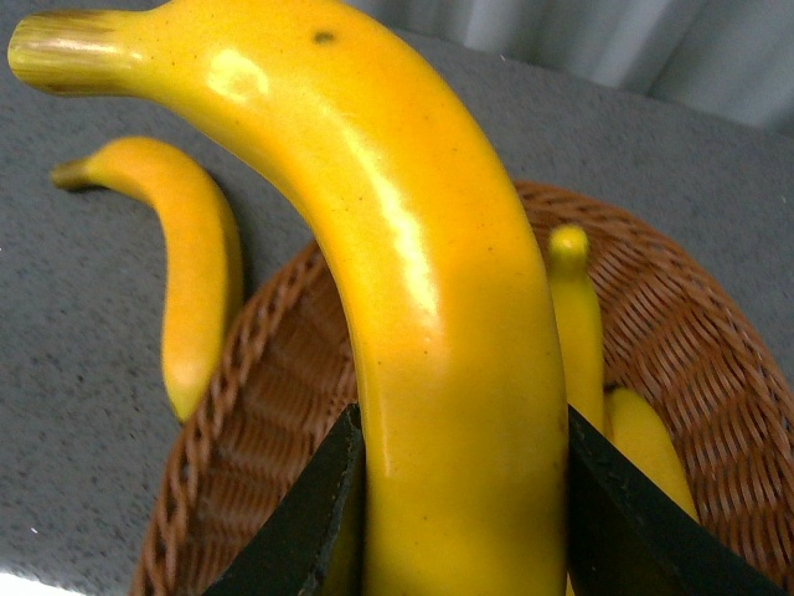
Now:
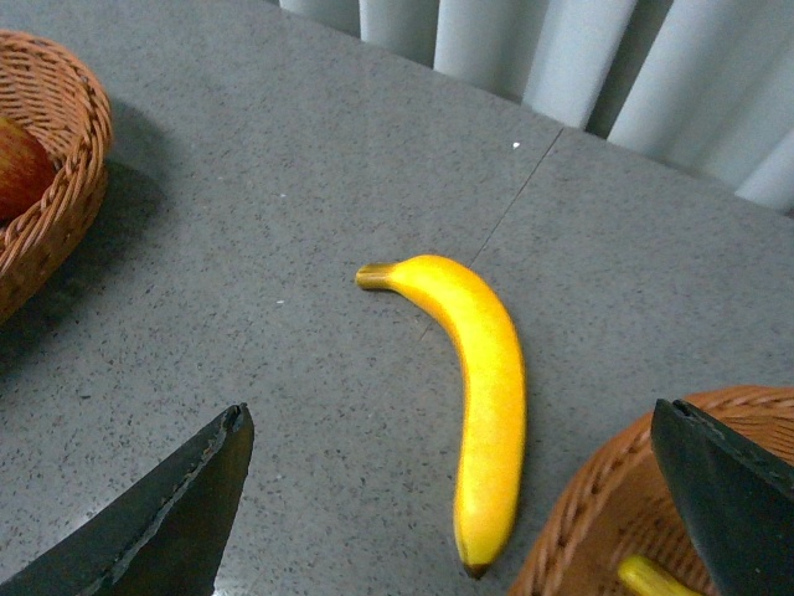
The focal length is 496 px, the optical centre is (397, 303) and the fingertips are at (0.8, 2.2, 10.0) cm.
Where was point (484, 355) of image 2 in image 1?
[180, 219]
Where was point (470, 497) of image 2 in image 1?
[172, 356]
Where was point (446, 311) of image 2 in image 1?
[144, 189]
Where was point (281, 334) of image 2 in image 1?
out of view
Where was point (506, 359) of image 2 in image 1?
[201, 217]
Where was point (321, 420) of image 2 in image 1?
[26, 330]
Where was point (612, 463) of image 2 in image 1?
[288, 283]
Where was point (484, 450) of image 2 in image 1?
[185, 309]
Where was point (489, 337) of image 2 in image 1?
[185, 202]
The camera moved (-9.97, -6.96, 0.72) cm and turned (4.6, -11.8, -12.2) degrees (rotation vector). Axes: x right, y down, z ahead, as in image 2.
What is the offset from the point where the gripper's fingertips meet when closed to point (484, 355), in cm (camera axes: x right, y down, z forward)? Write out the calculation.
In image 1: (180, 219)
Lens distortion: small
Without the rotation = (180, 219) rotated by (-4.6, 11.8, 12.2) degrees = (311, 233)
Disparity in x = 311 - 484 = -173 px
Pixels from centre = 311 - 397 = -86 px
Depth = (focal length · move right - pixels from centre · move ahead) / disparity = (496 · (-9.97) - (-86) · 0.72) / (-173) = (-4945.12 - (-61.92)) / (-173) = -4883.2 / (-173) = 28.2 cm
Right of the camera = (x - centre x) · depth / focal length = (484 - 397) · 28.2 / 496 = 4.9 cm
Down from the camera = (y - centre y) · depth / focal length = (355 - 303) · 28.2 / 496 = 3.0 cm
From the fingertips = (right, down, depth) - fingertips = (4.9, 3.0, 28.2) - (0.8, 2.2, 10.0) = (4.1, 0.8, 18.2) cm
Is that point where the fingertips would close? no
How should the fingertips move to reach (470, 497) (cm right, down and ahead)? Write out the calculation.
In image 1: (172, 356)
Lens distortion: small
Without the rotation = (172, 356) rotated by (-4.6, 11.8, 12.2) degrees = (275, 356)
Disparity in x = 275 - 470 = -195 px
Pixels from centre = 275 - 397 = -122 px
Depth = (focal length · move right - pixels from centre · move ahead) / disparity = (496 · (-9.97) - (-122) · 0.72) / (-195) = (-4945.12 - (-87.84)) / (-195) = -4857.28 / (-195) = 24.9 cm
Right of the camera = (x - centre x) · depth / focal length = (470 - 397) · 24.9 / 496 = 3.7 cm
Down from the camera = (y - centre y) · depth / focal length = (497 - 303) · 24.9 / 496 = 9.7 cm
From the fingertips = (right, down, depth) - fingertips = (3.7, 9.7, 24.9) - (0.8, 2.2, 10.0) = (2.9, 7.5, 14.9) cm
Is that point where the fingertips would close? no
